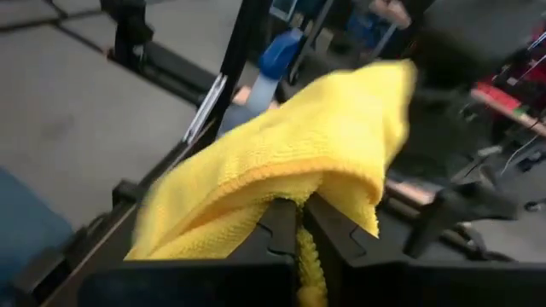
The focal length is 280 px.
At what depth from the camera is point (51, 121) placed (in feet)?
4.245

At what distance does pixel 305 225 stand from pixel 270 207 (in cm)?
1.4

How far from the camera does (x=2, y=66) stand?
54.95 inches

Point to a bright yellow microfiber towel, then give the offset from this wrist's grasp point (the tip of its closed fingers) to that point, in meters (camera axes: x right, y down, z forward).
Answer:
(290, 153), offset (-0.005, -0.019, -0.018)

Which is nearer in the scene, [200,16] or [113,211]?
[113,211]

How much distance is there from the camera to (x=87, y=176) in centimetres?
118.7

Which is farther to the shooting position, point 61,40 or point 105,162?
point 61,40

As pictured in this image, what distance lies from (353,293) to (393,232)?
0.635 meters

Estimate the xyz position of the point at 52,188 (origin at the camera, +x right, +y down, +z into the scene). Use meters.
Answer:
(-0.892, 0.134, 1.095)

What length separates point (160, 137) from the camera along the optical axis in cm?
149.7

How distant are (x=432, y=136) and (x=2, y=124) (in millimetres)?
1640

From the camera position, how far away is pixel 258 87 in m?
0.414

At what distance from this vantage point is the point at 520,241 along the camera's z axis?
2456 millimetres

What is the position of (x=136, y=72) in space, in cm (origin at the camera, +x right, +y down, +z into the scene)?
(-31.1, -18.6, 61.7)

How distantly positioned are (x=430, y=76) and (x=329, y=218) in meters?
0.176

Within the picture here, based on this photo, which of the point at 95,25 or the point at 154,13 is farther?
the point at 154,13

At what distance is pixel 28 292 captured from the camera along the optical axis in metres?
0.271

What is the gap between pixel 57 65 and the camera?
1.552m
